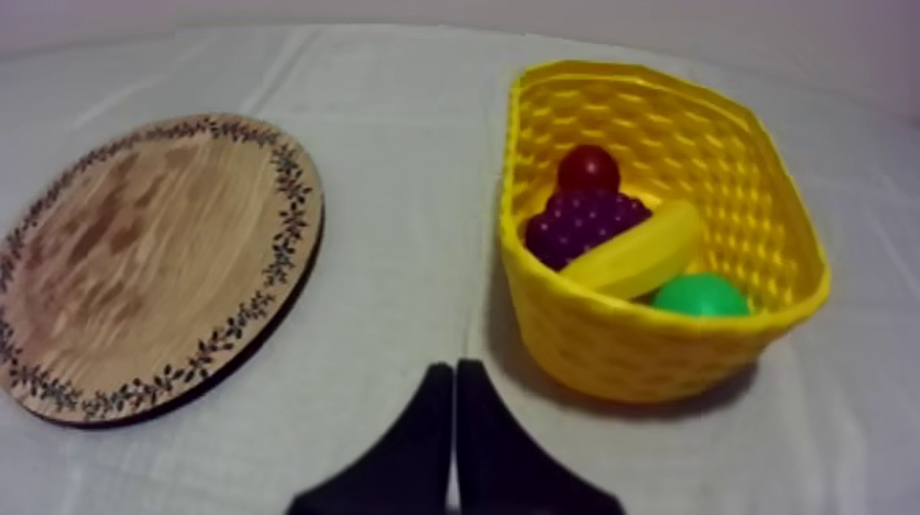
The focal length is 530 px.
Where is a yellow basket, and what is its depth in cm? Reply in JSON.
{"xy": [644, 349], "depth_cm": 23.1}
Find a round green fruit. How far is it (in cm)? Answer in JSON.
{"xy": [701, 295], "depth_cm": 28.1}
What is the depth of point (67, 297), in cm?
30.4
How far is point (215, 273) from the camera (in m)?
0.325
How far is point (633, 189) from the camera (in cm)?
40.6
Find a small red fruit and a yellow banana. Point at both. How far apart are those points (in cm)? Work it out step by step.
Small red fruit: at (588, 166), depth ≈ 36.4 cm
Yellow banana: at (637, 254), depth ≈ 29.2 cm
Offset across the image ≈ 6.4 cm
Depth offset = 36.4 - 29.2 = 7.2 cm
Distance = sqrt(offset across the image^2 + depth offset^2) = sqrt(6.4^2 + 7.2^2) = 9.6 cm
